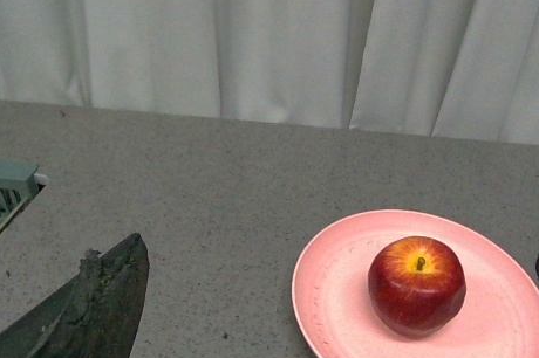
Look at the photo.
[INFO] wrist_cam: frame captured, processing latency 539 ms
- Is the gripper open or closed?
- The gripper is open.
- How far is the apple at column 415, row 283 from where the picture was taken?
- About 37.1 centimetres
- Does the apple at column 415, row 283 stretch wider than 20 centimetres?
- No
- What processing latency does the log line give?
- The log line gives a processing latency of 539 ms.
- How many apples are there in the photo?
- There is one apple.
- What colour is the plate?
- Light pink.
